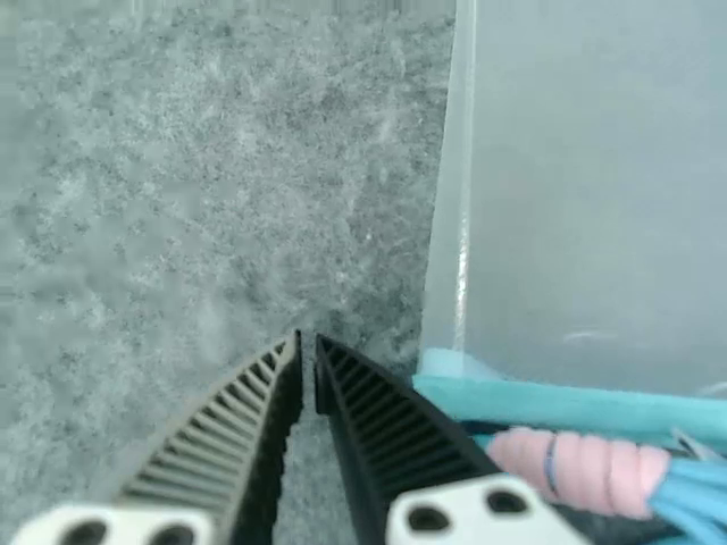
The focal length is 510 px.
(1) From where this photo was taken, how far away is the surface at (392, 89)?
Solution: about 6.7 inches
(2) camera to the surface at (356, 330) distance pls
Solution: about 5.8 inches
(3) Find the distance between the surface at (270, 179) and the camera.
Solution: about 6.3 inches
(4) How far is the surface at (392, 89) from the surface at (270, 179)?
Solution: about 2.0 inches
(5) How much distance separates the camera from the surface at (211, 179)?
Solution: about 6.3 inches
(6) Need depth of the surface at (25, 140) from the camera.
Solution: about 6.5 inches
(7) In three-dimensional space, how far apart are the surface at (25, 140) and the surface at (356, 330)?
Solution: about 4.9 inches
(8) From where this photo was taken, how far away is the surface at (109, 158)?
Solution: about 6.4 inches
